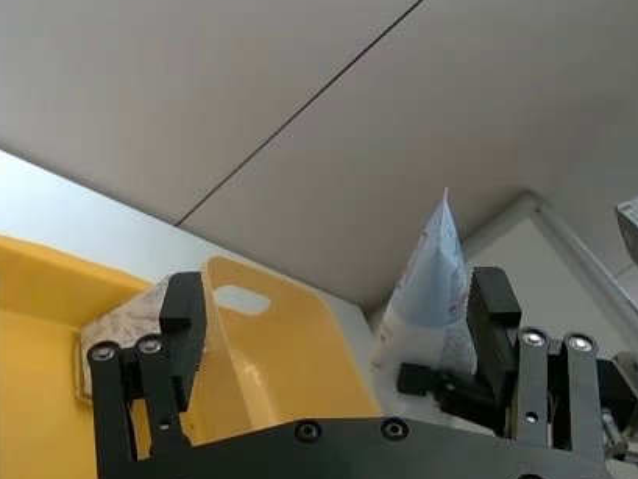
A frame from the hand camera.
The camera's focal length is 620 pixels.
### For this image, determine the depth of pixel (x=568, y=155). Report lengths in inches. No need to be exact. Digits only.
42

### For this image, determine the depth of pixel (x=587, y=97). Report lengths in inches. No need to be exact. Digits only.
38

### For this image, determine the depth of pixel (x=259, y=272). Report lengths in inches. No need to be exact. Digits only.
26

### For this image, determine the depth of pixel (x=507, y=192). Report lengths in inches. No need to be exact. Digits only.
44

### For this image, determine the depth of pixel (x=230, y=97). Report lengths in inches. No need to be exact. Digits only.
29

